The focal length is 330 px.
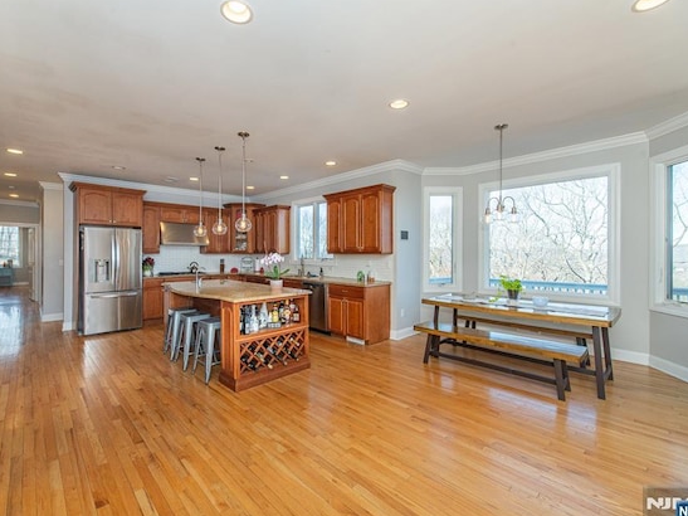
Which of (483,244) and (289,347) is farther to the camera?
(483,244)

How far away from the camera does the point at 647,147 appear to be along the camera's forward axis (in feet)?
13.5

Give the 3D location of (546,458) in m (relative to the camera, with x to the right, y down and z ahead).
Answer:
(1.32, 1.32, 2.29)

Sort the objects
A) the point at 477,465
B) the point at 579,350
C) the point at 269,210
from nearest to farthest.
the point at 477,465
the point at 579,350
the point at 269,210

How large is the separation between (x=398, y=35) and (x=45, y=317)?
7829 millimetres

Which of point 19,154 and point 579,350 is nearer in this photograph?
point 579,350

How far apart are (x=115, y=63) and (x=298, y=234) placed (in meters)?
4.82

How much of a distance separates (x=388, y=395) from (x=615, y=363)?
3.04 meters

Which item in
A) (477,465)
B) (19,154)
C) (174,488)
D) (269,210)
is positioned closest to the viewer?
(174,488)

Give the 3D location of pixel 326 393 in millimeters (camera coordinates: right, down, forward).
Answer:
(-186, 1311, 3197)

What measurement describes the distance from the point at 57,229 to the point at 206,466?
6848 millimetres

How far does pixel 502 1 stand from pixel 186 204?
255 inches

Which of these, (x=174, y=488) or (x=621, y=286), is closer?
(x=174, y=488)

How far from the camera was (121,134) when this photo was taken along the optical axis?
3557 millimetres

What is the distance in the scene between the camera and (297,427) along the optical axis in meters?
2.57

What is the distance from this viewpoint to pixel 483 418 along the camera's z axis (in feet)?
9.21

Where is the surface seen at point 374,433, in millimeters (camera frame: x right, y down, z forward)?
(215, 1322, 2515)

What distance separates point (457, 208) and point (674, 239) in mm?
2570

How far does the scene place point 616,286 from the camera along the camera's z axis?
4325 mm

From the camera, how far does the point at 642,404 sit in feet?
10.2

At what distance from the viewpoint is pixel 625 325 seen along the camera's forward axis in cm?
428

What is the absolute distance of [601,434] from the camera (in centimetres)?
261

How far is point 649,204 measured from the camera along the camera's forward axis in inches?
161
